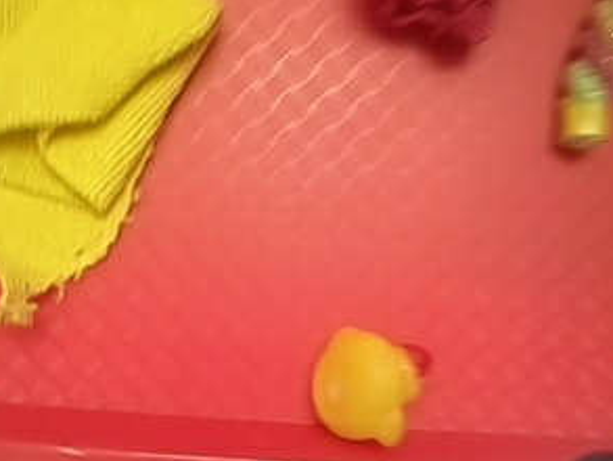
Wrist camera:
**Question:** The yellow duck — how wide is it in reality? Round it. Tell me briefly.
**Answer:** It's about 0.03 m across.

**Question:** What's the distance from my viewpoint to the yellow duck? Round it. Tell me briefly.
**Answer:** 0.19 m, roughly.

